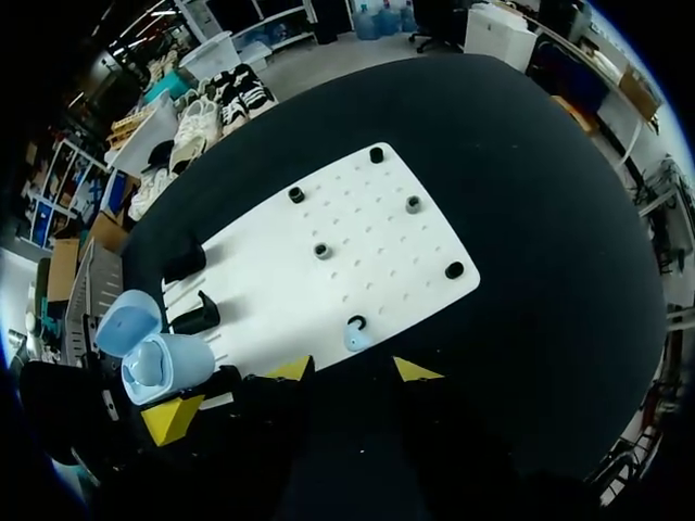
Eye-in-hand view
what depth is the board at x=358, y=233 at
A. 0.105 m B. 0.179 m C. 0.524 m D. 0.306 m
B
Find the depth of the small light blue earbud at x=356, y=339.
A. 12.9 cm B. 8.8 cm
A
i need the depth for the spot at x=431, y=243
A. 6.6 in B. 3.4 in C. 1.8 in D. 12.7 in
A
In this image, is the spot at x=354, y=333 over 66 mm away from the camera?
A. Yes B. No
A
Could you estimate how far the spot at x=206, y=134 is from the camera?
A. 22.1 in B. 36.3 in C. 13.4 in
A
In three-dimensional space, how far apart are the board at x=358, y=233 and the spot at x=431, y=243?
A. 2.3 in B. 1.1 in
A
